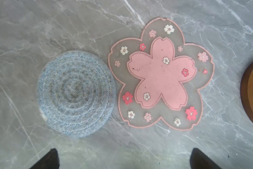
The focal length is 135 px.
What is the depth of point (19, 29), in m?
0.190
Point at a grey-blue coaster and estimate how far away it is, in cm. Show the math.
Location: (76, 94)
Endpoints: (39, 77), (113, 108)
Span in pixels = sqrt((113 - 39)**2 + (108 - 77)**2) = 80 px
Physical span ~ 10.8 cm
Distance = focal length * physical span / span in pixels = 135 * 10.8 / 80 = 18.2 cm
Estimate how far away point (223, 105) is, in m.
0.195
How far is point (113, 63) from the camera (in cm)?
19.2
